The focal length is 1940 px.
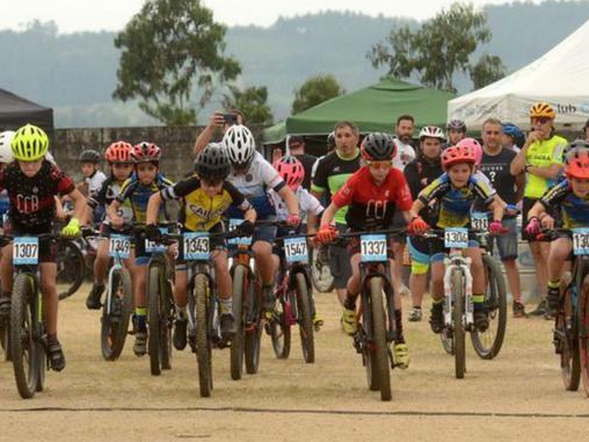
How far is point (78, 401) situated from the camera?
13.0 meters

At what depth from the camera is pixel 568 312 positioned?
13.3 metres

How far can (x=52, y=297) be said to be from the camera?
13648mm

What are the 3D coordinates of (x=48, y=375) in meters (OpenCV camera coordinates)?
(-1.90, 1.19, 15.05)

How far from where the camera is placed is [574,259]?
13435mm

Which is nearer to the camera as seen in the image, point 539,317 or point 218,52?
point 539,317

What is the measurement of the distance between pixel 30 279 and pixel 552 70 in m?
18.2

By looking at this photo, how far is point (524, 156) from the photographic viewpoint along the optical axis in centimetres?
2050

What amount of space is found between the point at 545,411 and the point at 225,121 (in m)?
7.71

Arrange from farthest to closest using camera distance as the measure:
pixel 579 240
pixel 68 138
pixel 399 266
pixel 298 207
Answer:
pixel 68 138
pixel 399 266
pixel 298 207
pixel 579 240

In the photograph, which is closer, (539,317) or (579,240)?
(579,240)

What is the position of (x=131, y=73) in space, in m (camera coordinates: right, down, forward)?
(-5.36, -4.85, 64.01)

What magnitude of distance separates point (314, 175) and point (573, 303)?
20.3ft

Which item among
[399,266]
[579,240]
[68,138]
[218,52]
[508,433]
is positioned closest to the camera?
[508,433]

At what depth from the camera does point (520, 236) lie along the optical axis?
22.9m

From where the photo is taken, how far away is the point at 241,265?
14.3m

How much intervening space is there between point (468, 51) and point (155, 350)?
46807 mm

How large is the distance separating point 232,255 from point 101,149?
68.9ft

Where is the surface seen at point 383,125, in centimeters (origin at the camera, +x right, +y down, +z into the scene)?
(160, -171, 3501)

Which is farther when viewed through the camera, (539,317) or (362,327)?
(539,317)

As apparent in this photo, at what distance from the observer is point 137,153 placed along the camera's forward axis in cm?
1651

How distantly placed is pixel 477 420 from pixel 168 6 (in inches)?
2053

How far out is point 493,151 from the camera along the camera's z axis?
2175 cm
